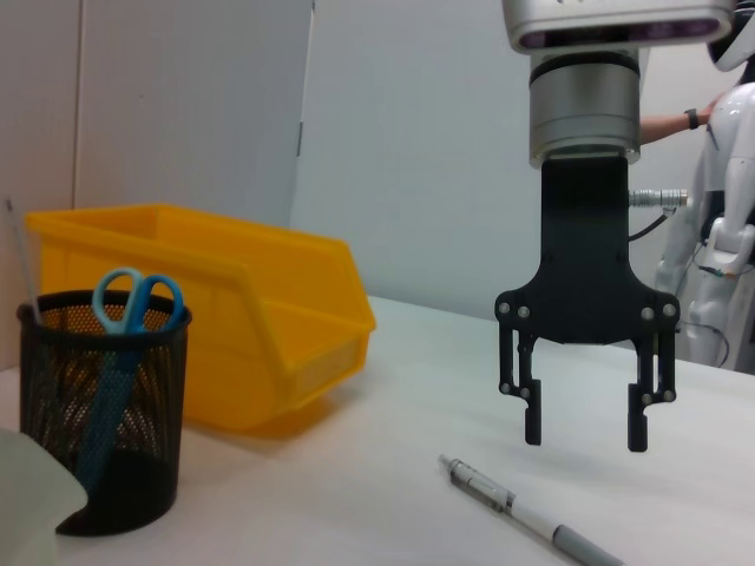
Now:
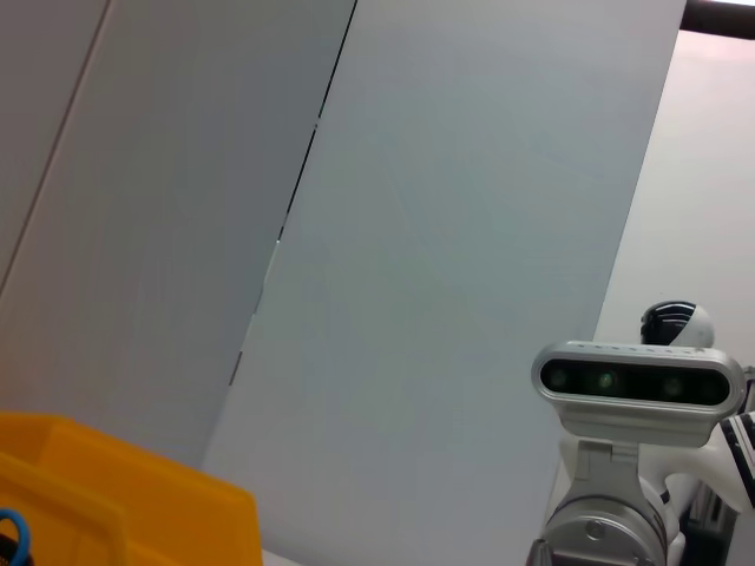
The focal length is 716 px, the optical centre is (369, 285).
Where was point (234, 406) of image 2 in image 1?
[306, 173]
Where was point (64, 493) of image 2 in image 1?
[193, 259]
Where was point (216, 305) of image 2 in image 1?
[270, 77]
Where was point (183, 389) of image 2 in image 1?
[258, 164]
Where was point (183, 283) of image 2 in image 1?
[235, 59]
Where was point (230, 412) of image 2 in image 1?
[304, 179]
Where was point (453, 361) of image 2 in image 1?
[511, 92]
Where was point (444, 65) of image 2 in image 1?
out of view
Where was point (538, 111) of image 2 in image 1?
out of view
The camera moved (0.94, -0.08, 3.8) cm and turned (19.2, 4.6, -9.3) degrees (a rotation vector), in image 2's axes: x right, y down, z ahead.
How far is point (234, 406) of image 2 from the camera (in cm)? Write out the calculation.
Same point in image 1: (306, 173)
Lens distortion: small
With the camera's turn undone = (306, 173) rotated by (-19.2, -4.6, 9.3) degrees = (247, 401)
Disparity in x = 247 - 234 = 13 px
Pixels from centre = 247 - 369 = -122 px
Depth = (focal length * move right - pixels from centre * move ahead) / disparity = (716 * 0.94 - (-122) * 3.8) / 13 = (673.04 - (-463.6)) / 13 = 1136.64 / 13 = 87.4 cm
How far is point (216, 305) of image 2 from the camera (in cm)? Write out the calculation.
Same point in image 1: (270, 77)
Lens distortion: small
With the camera's turn undone = (270, 77) rotated by (-19.2, -4.6, 9.3) degrees = (231, 303)
Disparity in x = 231 - 216 = 15 px
Pixels from centre = 231 - 369 = -138 px
Depth = (focal length * move right - pixels from centre * move ahead) / disparity = (716 * 0.94 - (-138) * 3.8) / 15 = (673.04 - (-524.4)) / 15 = 1197.44 / 15 = 79.8 cm
